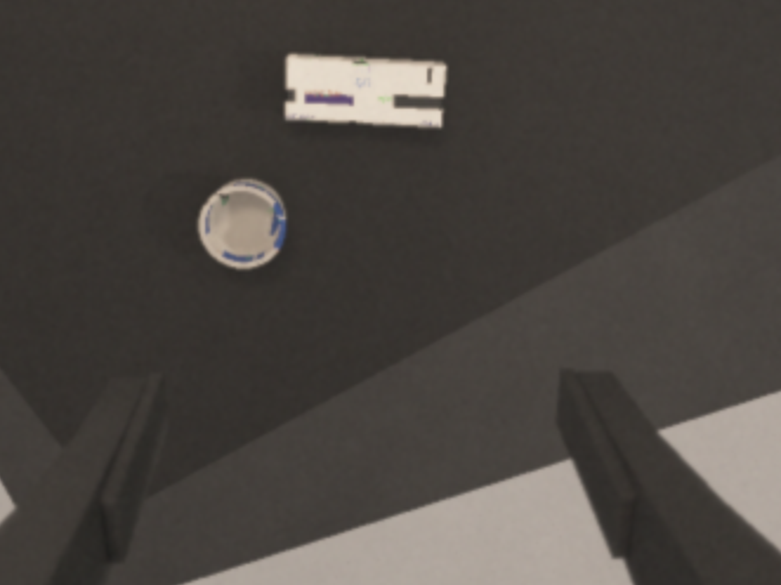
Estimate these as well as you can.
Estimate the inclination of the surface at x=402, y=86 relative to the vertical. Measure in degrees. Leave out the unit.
90
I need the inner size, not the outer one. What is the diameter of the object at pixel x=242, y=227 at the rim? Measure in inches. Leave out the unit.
1.3
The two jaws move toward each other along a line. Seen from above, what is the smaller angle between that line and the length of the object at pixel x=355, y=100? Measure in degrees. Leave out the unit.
4
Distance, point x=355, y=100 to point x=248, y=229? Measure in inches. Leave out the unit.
3.2
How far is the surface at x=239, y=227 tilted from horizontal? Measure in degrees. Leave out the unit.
0
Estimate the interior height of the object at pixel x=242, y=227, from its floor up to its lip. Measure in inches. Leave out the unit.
0.6
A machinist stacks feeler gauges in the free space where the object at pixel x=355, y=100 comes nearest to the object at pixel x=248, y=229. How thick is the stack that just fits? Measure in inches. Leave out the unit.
1.3
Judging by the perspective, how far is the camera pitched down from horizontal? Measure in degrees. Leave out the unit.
69
